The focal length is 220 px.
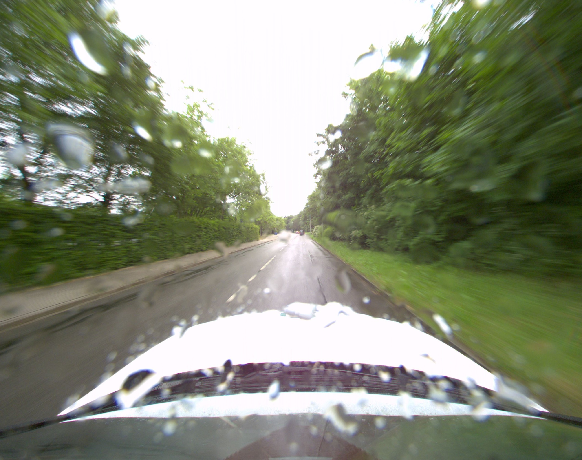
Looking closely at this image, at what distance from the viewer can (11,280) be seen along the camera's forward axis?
551 cm

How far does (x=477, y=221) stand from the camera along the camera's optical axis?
6.19 m

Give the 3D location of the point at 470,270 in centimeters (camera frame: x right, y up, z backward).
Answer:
(443, -104, -548)

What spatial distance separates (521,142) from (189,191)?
558 inches

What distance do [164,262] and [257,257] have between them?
187 inches

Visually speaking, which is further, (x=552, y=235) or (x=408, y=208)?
(x=408, y=208)

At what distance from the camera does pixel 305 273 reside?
7620mm

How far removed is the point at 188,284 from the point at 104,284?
2.48 m

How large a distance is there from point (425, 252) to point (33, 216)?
36.9 ft

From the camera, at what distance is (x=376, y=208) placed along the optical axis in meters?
12.0

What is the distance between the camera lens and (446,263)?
19.4 feet

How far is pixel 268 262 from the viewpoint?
34.6 feet

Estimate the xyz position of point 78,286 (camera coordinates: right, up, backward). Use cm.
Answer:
(-631, -165, -636)

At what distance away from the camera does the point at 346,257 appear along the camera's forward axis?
10.2 meters

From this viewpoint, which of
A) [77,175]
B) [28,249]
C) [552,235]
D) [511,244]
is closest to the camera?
[511,244]

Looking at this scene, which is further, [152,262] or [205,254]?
[205,254]

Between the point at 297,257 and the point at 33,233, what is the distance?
970cm

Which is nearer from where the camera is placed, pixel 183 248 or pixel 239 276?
pixel 239 276

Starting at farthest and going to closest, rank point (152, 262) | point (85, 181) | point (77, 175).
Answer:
point (85, 181) > point (77, 175) > point (152, 262)

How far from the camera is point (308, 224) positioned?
2790 inches

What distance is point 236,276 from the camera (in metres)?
7.53

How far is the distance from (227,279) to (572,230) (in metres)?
7.99

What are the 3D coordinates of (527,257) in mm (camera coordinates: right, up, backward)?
(4641, -570, -4346)
